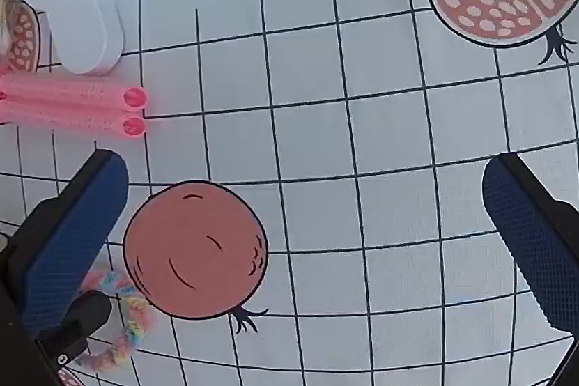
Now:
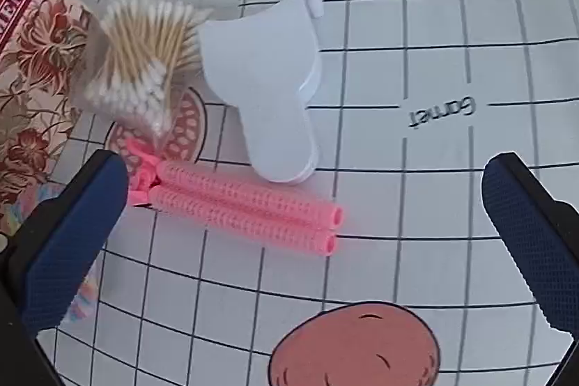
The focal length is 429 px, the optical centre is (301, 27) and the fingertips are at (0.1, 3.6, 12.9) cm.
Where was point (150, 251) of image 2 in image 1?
[20, 162]
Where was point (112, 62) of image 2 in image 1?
out of view
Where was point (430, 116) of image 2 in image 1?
out of view
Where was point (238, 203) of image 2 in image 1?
[60, 101]
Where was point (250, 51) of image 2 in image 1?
out of view
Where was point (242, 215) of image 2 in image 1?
[64, 112]
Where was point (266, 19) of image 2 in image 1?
out of view
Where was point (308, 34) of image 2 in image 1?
out of view
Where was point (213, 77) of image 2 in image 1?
out of view
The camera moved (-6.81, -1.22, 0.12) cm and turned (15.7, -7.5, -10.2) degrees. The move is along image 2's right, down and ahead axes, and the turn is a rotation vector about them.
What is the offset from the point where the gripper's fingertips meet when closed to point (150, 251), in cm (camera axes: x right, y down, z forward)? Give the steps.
Match in image 1: (20, 162)
Lens distortion: too large to triangulate
Depth ≈ 18.0 cm
Right of the camera ≈ -7.4 cm
Down from the camera ≈ 11.0 cm
From the fingertips = (right, down, depth) - fingertips = (-7.4, 11.0, 18.0) - (0.1, 3.6, 12.9) = (-7.5, 7.4, 5.1) cm
Between the fingers? no
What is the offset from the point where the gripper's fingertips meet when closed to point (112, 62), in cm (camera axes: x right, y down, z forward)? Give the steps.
Match in image 1: out of view, so can't triangulate
Depth ≈ 20.7 cm
Right of the camera ≈ -9.8 cm
Down from the camera ≈ 1.8 cm
From the fingertips = (right, down, depth) - fingertips = (-9.8, 1.8, 20.7) - (0.1, 3.6, 12.9) = (-9.9, -1.8, 7.8) cm
Between the fingers? no
